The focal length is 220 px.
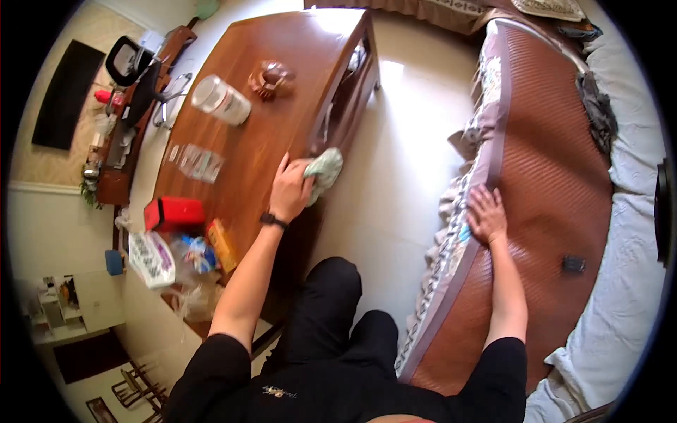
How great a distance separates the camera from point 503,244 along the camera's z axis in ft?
1.48

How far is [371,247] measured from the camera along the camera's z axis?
3.062 ft

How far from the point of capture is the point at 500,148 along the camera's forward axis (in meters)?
0.48

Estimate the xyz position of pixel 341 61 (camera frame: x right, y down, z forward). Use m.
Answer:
(0.005, -0.414, 0.491)

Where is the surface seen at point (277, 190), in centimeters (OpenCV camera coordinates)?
(-13.1, -4.8, 44.8)

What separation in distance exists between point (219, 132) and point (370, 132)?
2.175 ft

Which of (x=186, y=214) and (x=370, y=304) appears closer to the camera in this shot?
(x=186, y=214)

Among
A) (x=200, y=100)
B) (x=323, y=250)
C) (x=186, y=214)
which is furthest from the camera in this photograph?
(x=323, y=250)

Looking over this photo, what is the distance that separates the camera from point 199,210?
1.649ft

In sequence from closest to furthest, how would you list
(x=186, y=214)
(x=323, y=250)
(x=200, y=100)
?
(x=200, y=100)
(x=186, y=214)
(x=323, y=250)

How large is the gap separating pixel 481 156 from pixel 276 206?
0.61 meters

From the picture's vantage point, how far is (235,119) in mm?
479

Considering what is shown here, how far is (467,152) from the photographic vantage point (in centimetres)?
68.5

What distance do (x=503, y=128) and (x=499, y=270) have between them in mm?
403

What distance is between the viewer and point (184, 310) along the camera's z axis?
408mm

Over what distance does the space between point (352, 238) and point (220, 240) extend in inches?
21.94

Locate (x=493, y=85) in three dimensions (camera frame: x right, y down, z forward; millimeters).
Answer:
(517, -428, 496)

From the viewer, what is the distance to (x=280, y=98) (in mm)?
507

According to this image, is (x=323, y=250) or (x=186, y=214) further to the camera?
(x=323, y=250)

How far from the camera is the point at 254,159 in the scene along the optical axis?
51.9cm

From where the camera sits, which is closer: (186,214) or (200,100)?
(200,100)

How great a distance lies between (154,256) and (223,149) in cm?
35.9

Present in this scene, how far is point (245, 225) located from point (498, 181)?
707mm
